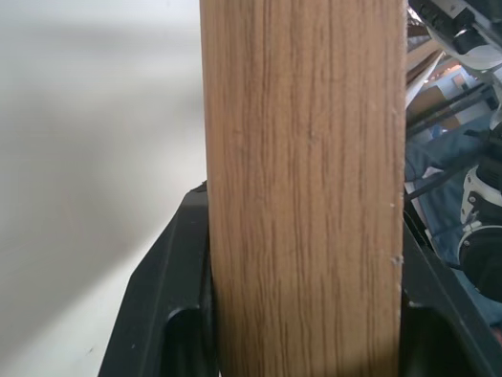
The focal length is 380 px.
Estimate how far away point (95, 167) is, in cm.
21.2
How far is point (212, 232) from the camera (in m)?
0.06
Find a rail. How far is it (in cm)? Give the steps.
Location: (302, 158)
Edge pixels: (207, 156), (403, 156)
Size in pixels = 403 - 207 = 196 px
Physical size ~ 3.2 cm
Depth = focal length * physical size / size in pixels = 380 * 3.2 / 196 = 6.2 cm
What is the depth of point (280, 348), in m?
0.06
